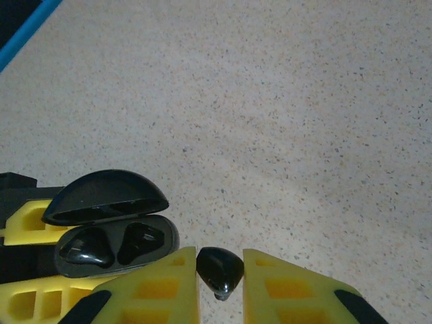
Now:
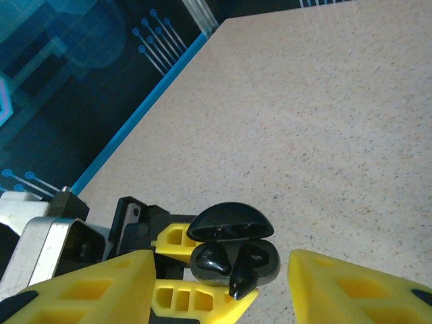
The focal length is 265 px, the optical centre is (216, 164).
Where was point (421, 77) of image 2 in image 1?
[328, 21]
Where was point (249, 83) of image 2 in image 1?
[153, 17]
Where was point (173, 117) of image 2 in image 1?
[58, 56]
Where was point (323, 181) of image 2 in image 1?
[234, 130]
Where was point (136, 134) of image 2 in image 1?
[8, 78]
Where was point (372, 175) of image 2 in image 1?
[282, 122]
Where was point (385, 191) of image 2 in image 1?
[294, 139]
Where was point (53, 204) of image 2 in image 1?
moved
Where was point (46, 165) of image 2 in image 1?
out of view
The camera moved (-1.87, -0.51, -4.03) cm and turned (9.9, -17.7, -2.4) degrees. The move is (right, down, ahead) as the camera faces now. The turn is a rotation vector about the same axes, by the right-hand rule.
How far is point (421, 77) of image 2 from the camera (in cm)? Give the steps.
In image 1: (328, 21)
Lens distortion: small
Corrected for the turn = (328, 21) rotated by (-9.9, 17.7, 2.4) degrees = (434, 61)
Parallax in y = 61 - 77 = -16 px
Pixels from centre = 61 - 164 = -103 px
Depth = (focal length * move down - pixels from centre * move ahead) / parallax = (265 * (-0.51) - (-103) * (-4.03)) / (-16) = (-135.15 - 415.09) / (-16) = -550.24 / (-16) = 34.4 cm
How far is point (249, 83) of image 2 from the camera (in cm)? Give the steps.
In image 1: (153, 17)
Lens distortion: small
Corrected for the turn = (153, 17) rotated by (-9.9, 17.7, 2.4) degrees = (242, 74)
Parallax in y = 74 - 83 = -9 px, too small to triangulate
Depth: about 52.8 cm
